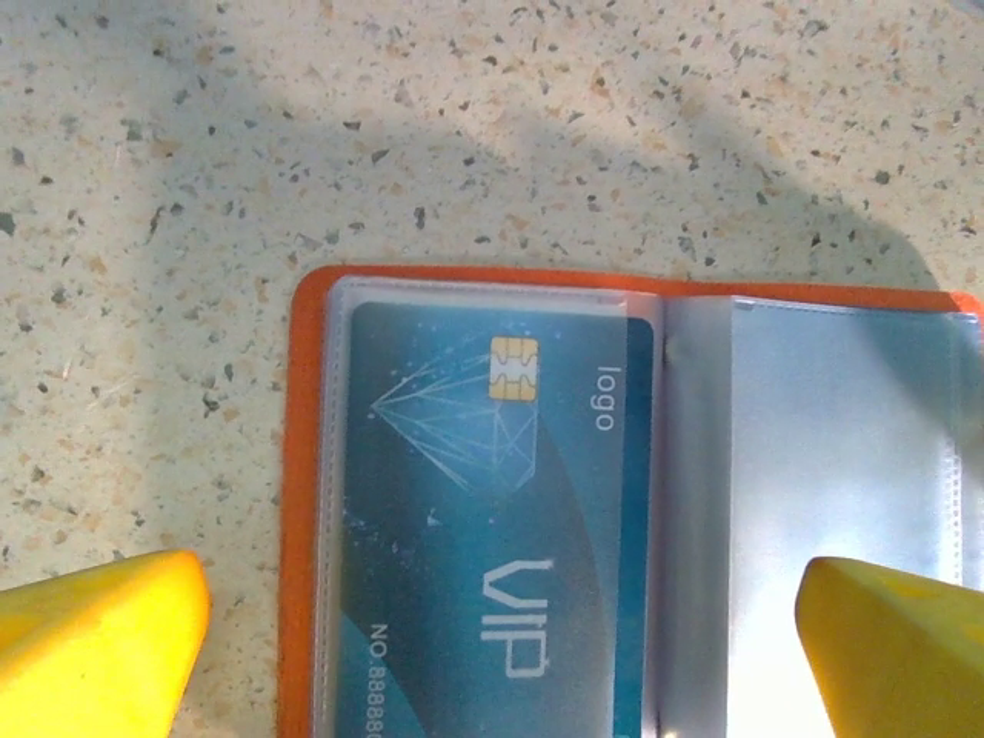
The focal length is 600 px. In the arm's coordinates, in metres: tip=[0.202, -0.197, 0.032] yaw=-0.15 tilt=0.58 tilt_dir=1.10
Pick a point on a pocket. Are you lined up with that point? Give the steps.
Pocket: pixel (838, 446)
Going straight down, the gripper lands at: (487, 569)
Error right in the image: about 0.069 m
Error up in the image: about 0.020 m
Image right, in the arm's axes = (cos(yaw), sin(yaw)) = (cos(-0.15), sin(-0.15)) = (0.989, -0.149)
Image up, in the arm's axes = (-sin(yaw), cos(yaw)) = (0.149, 0.989)
Move = error right * image right + error up * image up = 0.069 * (0.989, -0.149) + 0.020 * (0.149, 0.989) = (0.071, 0.009) m
Goal = tip + move = (0.202, -0.197) + (0.071, 0.009) = (0.273, -0.188) m
Distance to move = sqrt(0.071^2 + 0.009^2) = 0.072 m
Lined up (within 0.02 m)? 0.072 >= 0.02, so no
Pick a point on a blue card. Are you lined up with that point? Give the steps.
Blue card: pixel (492, 508)
Going straight down, the gripper lands at: (487, 569)
Error right in the image: about 0.000 m
Error up in the image: about 0.010 m
Image right, in the arm's axes = (cos(yaw), sin(yaw)) = (cos(-0.15), sin(-0.15)) = (0.989, -0.149)
Image up, in the arm's axes = (-sin(yaw), cos(yaw)) = (0.149, 0.989)
Move = error right * image right + error up * image up = 0.000 * (0.989, -0.149) + 0.010 * (0.149, 0.989) = (0.001, 0.010) m
Goal = tip + move = (0.202, -0.197) + (0.001, 0.010) = (0.203, -0.187) m
Distance to move = sqrt(0.001^2 + 0.010^2) = 0.010 m
Lined up (within 0.02 m)? 0.010 < 0.02, so yes
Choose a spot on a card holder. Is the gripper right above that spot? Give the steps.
Card holder: pixel (292, 508)
Going straight down, the gripper lands at: (487, 569)
Error right in the image: about -0.034 m
Error up in the image: about 0.010 m
Image right, in the arm's axes = (cos(yaw), sin(yaw)) = (cos(-0.15), sin(-0.15)) = (0.989, -0.149)
Image up, in the arm's axes = (-sin(yaw), cos(yaw)) = (0.149, 0.989)
Move = error right * image right + error up * image up = -0.034 * (0.989, -0.149) + 0.010 * (0.149, 0.989) = (-0.032, 0.015) m
Goal = tip + move = (0.202, -0.197) + (-0.032, 0.015) = (0.170, -0.182) m
Distance to move = sqrt((-0.032)^2 + 0.015^2) = 0.035 m
Lined up (within 0.02 m)? 0.035 >= 0.02, so no
